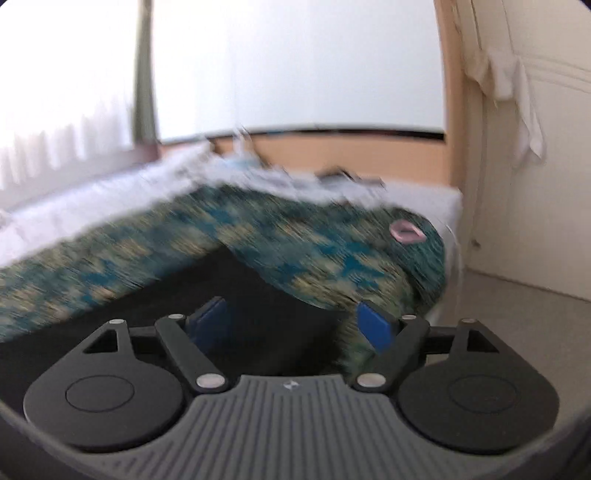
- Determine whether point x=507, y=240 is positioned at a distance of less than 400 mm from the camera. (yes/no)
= no
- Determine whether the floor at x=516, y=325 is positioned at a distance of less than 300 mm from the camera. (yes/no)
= no
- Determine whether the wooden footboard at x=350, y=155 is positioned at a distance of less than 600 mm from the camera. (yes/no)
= no
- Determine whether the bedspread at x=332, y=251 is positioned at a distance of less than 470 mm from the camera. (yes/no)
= yes
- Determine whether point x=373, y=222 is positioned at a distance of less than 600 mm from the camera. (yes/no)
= yes
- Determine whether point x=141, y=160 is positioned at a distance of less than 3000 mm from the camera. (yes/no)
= yes
